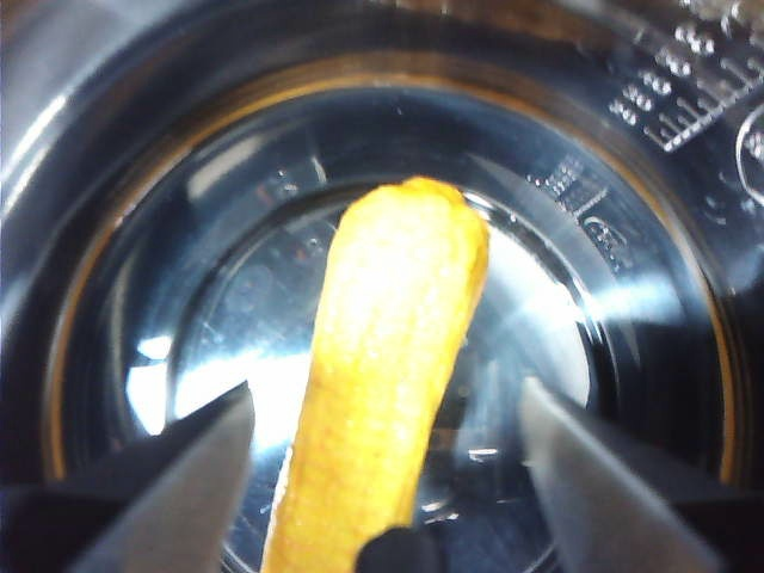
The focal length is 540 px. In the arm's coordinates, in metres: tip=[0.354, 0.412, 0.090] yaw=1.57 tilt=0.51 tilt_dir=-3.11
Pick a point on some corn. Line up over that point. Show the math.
Corn: pixel (395, 395)
Where the gripper would land: (390, 388)
Offset right in the picture ≈ 0.002 m
Offset up in the picture ≈ 0.000 m
Picture right, in the arm's axes = (cos(yaw), sin(yaw)) = (cos(1.57), sin(1.57)) = (0.001, 1.000)
Picture up, in the arm's axes = (-sin(yaw), cos(yaw)) = (-1.000, 0.001)
Move = offset right × picture right + offset up × picture up = 0.002 × (0.001, 1.000) + 0.000 × (-1.000, 0.001) = (0.000, 0.002) m
Target = tip + move = (0.354, 0.412) + (0.000, 0.002) = (0.354, 0.414) m
Distance to move = √(0.000² + 0.002²) = 0.002 m
Lined up to begin with (within 0.02 m)? 0.002 < 0.02, so yes
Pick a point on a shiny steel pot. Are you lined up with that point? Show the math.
Shiny steel pot: pixel (118, 143)
Where the gripper would land: (390, 388)
Offset right in the picture ≈ -0.064 m
Offset up in the picture ≈ 0.058 m
Picture right, in the arm's axes = (cos(yaw), sin(yaw)) = (cos(1.57), sin(1.57)) = (0.001, 1.000)
Picture up, in the arm's axes = (-sin(yaw), cos(yaw)) = (-1.000, 0.001)
Move = offset right × picture right + offset up × picture up = -0.064 × (0.001, 1.000) + 0.058 × (-1.000, 0.001) = (-0.058, -0.064) m
Target = tip + move = (0.354, 0.412) + (-0.058, -0.064) = (0.296, 0.348) m
Distance to move = √((-0.058)² + (-0.064)²) = 0.086 m
Lined up (within 0.02 m)? 0.086 ≥ 0.02, so no
